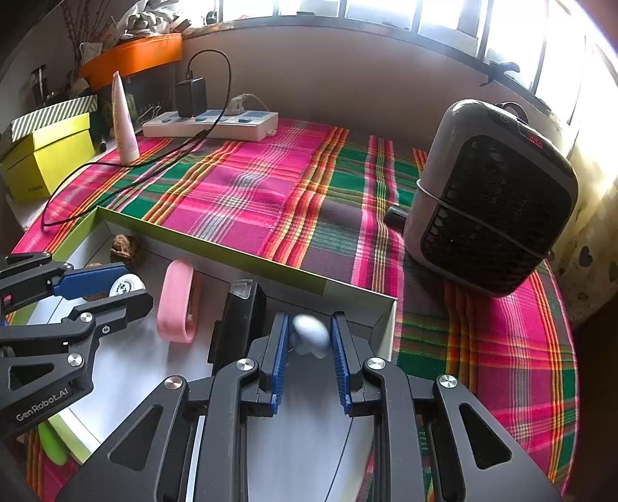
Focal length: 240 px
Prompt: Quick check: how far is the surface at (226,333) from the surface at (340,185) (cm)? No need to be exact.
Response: 19 centimeters

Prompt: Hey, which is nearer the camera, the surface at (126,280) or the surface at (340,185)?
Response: the surface at (126,280)

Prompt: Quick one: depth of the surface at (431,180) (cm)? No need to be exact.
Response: 13 centimeters

